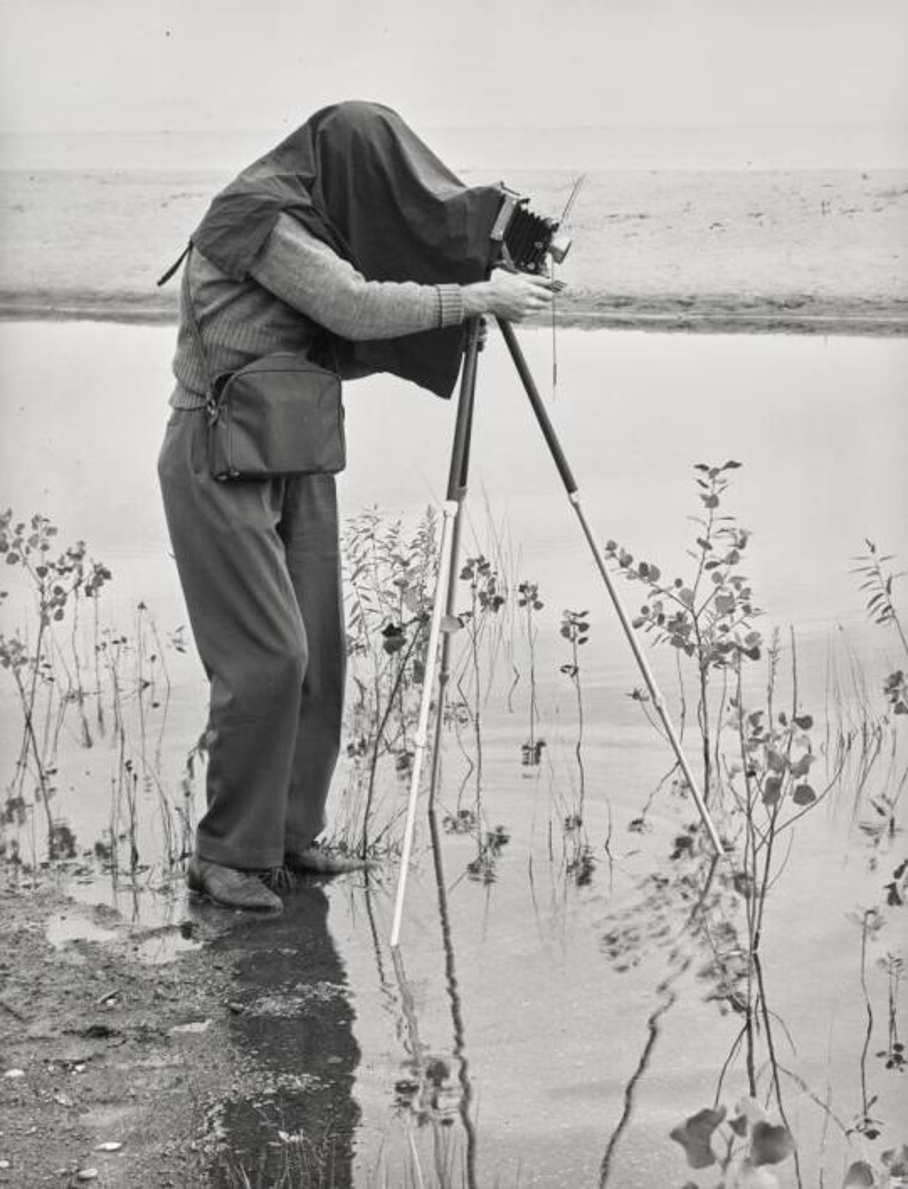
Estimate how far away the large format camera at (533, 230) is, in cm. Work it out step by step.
Edges: (516, 192), (516, 272)
Real size ≈ 18.8 cm
Size in pixels = 272 − 192 = 80 px
Focal length ≈ 2000 px
Depth = focal length × real size / size in pixels = 2000 × 18.8 / 80 = 470.0 cm
